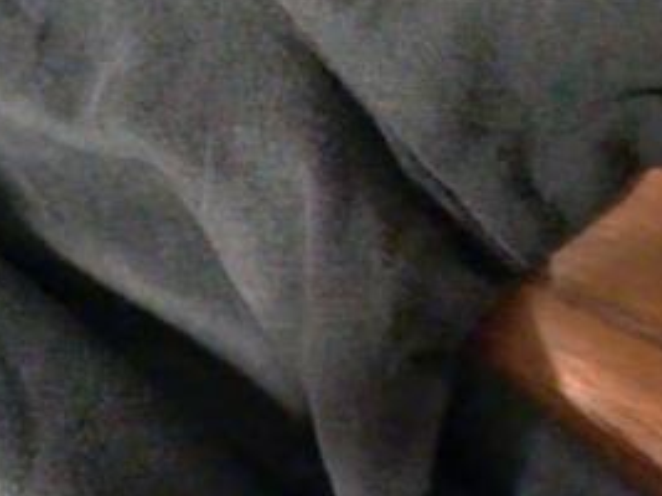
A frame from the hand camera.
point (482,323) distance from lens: 100mm
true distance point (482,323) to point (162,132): 52mm
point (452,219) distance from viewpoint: 100mm
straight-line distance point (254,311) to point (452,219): 31mm
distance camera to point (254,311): 112mm
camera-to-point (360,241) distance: 101mm
